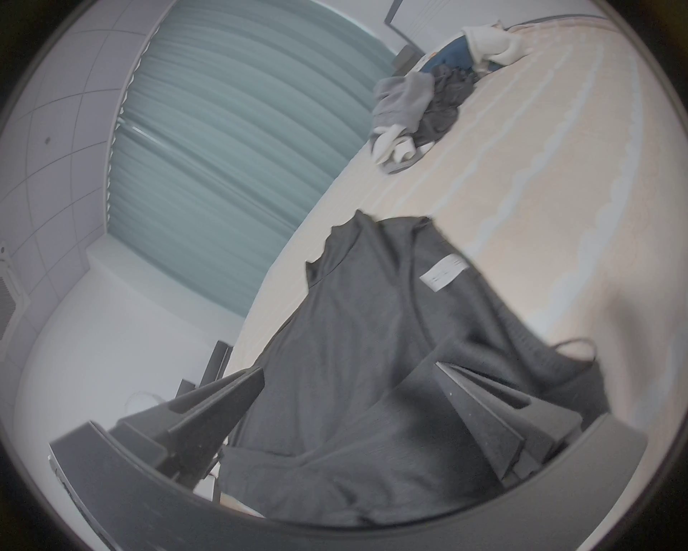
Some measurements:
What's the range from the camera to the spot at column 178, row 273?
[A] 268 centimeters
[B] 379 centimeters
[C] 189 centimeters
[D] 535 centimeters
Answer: [C]
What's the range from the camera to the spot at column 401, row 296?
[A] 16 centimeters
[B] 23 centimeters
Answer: [A]
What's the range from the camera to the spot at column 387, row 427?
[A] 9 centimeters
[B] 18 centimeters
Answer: [A]
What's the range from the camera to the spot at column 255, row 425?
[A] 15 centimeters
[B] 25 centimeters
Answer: [B]
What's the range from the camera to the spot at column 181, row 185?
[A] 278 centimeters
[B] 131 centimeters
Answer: [B]
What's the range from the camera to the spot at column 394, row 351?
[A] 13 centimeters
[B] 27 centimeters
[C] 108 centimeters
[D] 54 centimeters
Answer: [A]
